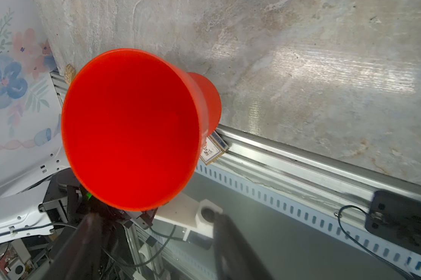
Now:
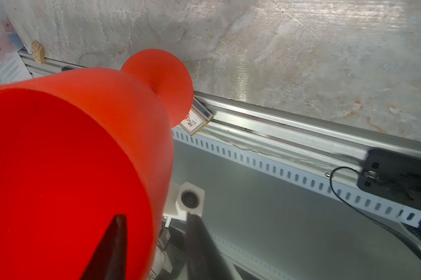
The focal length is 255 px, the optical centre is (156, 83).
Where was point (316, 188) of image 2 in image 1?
[325, 228]
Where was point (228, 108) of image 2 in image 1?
[244, 141]
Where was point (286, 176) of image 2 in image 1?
[296, 214]
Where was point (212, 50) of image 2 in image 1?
[233, 85]
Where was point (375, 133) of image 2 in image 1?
[380, 175]
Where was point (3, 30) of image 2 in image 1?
[41, 52]
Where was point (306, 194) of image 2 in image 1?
[314, 233]
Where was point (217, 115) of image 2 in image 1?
[232, 147]
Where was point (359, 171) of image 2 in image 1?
[366, 211]
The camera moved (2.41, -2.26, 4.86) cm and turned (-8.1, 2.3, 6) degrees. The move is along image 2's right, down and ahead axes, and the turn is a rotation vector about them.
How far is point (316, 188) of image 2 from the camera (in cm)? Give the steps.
In image 1: (325, 228)
Lens distortion: small, but non-square pixels can throw off triangulation
Depth ≈ 39.0 cm
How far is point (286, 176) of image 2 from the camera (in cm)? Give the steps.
In image 1: (296, 214)
Lens distortion: small, but non-square pixels can throw off triangulation
Depth ≈ 41.3 cm
